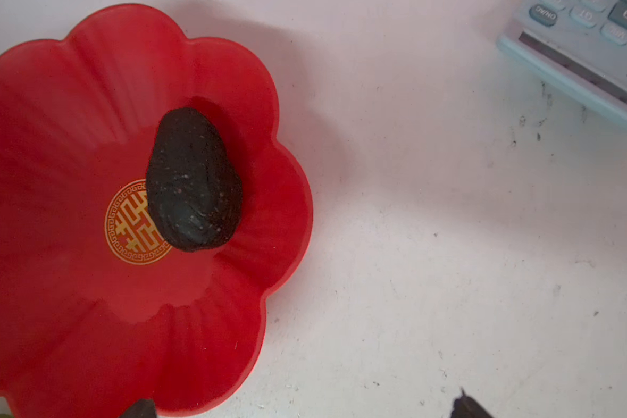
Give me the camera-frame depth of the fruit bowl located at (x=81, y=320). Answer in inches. 10.0 in
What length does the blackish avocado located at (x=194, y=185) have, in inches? 3.6 in
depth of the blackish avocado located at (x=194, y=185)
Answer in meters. 0.214 m
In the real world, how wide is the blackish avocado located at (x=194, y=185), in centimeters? 5.5 cm
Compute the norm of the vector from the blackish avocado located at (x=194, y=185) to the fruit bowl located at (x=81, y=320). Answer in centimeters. 13.4 cm
